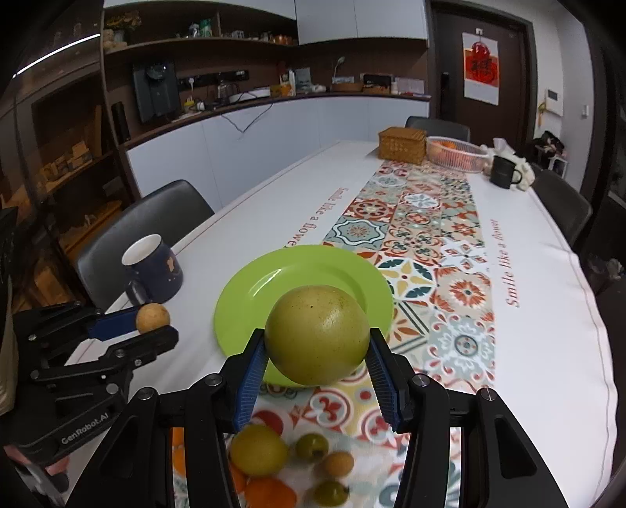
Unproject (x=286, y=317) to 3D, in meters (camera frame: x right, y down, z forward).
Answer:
(-0.012, 0.020, 0.097)

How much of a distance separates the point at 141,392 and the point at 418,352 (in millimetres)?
257

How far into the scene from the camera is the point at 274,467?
137 millimetres

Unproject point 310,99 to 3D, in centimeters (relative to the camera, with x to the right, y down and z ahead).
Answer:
(-4.8, -129.9, 151.5)

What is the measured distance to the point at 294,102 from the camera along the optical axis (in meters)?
1.375

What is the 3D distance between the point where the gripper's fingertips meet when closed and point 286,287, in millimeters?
205

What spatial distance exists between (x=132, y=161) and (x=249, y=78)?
1.346m

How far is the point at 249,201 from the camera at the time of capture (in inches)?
22.62

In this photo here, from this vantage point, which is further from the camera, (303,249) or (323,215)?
(323,215)

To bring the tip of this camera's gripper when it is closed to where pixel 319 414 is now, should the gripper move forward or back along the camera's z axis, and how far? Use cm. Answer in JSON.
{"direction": "forward", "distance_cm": 7.3}

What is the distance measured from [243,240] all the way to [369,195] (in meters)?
0.308

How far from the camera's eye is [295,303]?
9.9 centimetres

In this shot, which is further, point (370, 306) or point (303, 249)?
point (303, 249)

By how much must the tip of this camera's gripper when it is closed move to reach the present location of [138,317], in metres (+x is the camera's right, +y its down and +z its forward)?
(-0.125, -0.003, 0.003)

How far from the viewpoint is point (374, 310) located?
0.275m

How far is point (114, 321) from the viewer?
4.87 inches

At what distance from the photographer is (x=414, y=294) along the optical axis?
307mm

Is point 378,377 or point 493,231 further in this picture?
point 493,231

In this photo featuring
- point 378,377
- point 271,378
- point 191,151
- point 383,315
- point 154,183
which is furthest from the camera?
point 191,151

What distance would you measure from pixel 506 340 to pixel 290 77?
190.0 centimetres

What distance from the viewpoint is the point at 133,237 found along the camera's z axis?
0.411m

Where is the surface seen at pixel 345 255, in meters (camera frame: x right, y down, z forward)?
(0.041, -0.020, 0.348)

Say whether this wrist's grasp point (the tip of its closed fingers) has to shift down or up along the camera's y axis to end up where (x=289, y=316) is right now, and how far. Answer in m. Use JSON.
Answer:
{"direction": "up", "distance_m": 0.017}

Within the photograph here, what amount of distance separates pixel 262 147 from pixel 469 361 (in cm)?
142.2

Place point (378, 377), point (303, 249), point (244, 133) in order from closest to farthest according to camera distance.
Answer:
point (378, 377)
point (303, 249)
point (244, 133)

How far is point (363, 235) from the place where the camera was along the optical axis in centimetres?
41.8

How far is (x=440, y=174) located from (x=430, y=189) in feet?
0.521
